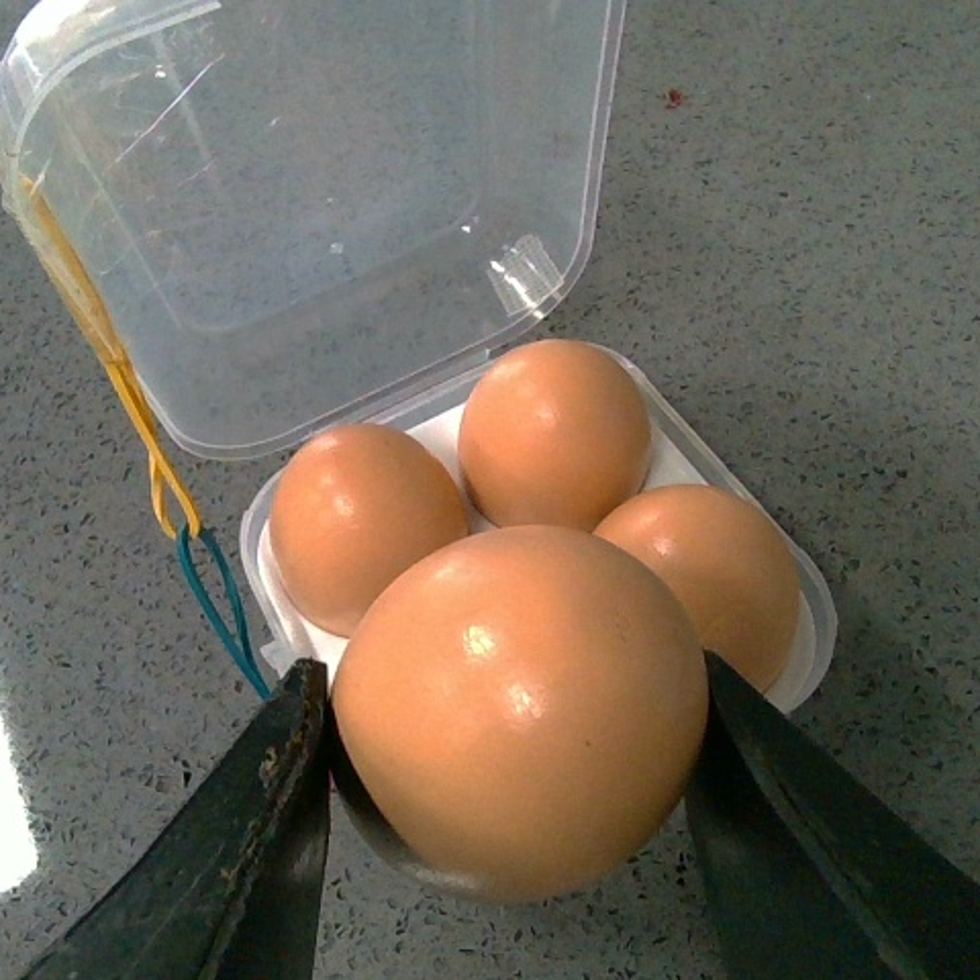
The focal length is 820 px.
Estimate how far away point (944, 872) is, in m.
0.065
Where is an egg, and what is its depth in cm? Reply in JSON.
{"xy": [521, 693], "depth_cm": 7.8}
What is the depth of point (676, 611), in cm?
8.8
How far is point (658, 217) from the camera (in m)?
0.274
